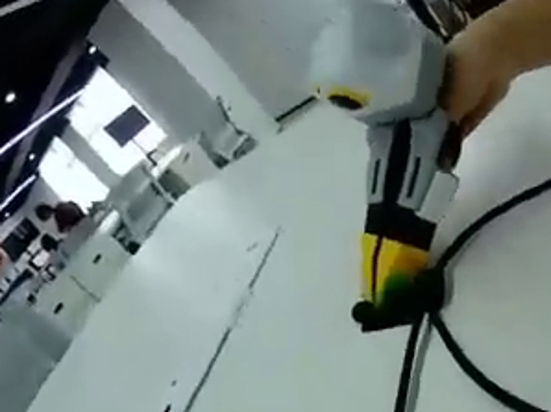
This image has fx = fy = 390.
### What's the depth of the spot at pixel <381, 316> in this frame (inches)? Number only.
9.8

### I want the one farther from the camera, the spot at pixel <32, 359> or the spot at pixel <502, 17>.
spot at pixel <32, 359>

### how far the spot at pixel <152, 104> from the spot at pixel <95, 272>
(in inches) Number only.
114.0

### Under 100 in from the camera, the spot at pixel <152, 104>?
nope

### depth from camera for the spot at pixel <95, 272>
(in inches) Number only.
86.1

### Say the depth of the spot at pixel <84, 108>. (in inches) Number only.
229.5

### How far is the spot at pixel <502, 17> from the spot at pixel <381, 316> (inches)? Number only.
9.5

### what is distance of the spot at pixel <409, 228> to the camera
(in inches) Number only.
9.5

